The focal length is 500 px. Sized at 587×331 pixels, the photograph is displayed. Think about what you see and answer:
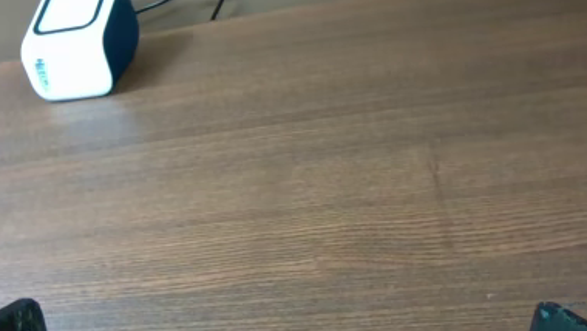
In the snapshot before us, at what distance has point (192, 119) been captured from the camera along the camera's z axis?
1.391 ft

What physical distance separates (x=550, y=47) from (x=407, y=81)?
12.1 cm

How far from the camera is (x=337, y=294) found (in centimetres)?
26.6

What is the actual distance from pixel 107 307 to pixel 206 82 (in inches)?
9.58

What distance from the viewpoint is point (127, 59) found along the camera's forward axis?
0.512 meters

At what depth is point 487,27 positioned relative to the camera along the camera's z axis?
17.71 inches

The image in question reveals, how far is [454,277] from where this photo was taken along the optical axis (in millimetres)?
260

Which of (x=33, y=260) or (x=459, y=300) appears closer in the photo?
(x=459, y=300)

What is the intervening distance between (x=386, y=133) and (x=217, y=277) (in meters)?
0.157

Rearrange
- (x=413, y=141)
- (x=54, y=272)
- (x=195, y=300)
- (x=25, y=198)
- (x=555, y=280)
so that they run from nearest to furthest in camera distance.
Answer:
(x=555, y=280), (x=195, y=300), (x=54, y=272), (x=413, y=141), (x=25, y=198)

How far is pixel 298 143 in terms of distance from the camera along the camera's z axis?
1.217 feet

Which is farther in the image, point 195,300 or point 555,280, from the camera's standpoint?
point 195,300

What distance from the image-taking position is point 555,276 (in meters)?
0.250

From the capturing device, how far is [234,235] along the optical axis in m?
0.312

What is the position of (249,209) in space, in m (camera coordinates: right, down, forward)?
(-0.029, 0.028, 0.327)

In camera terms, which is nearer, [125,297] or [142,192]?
[125,297]

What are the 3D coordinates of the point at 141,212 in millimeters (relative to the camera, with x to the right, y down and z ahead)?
(-104, 32, 345)

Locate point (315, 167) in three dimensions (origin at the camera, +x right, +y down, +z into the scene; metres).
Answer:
(0.015, 0.001, 0.346)

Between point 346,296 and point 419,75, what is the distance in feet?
0.715

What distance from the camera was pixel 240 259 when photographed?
0.297m

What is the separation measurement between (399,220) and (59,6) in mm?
403

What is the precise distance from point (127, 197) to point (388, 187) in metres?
0.185

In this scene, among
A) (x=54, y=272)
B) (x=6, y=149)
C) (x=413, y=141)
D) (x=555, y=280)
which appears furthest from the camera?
(x=6, y=149)
